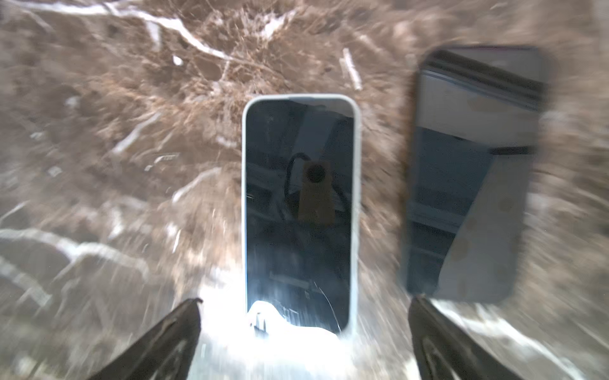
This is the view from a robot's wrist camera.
- Find the real distance, not the image one, between point x=359, y=346 and the phone at x=298, y=197.
[A] 4.4 inches [B] 2.1 inches [C] 9.0 inches
- [A]
- What distance separates the phone at x=298, y=197 from the camera?
[A] 2.4 inches [B] 3.8 inches [C] 5.9 inches
- [C]
- What's the distance from my viewpoint to point x=359, y=346?
[A] 3.5 inches [B] 6.1 inches
- [B]
- What's the depth to point x=60, y=181?
[A] 6.4 inches [B] 11.1 inches [C] 19.5 inches
- [A]
- camera to point x=371, y=281 distance pls
[A] 6.0 inches [B] 3.7 inches [C] 2.3 inches
- [A]
- What's the depth of point x=269, y=299 in this frame?
[A] 9.9 inches [B] 6.2 inches
- [B]
- If I'm looking through this camera, how far away is point x=150, y=175?
[A] 3.3 inches [B] 6.2 inches
- [B]
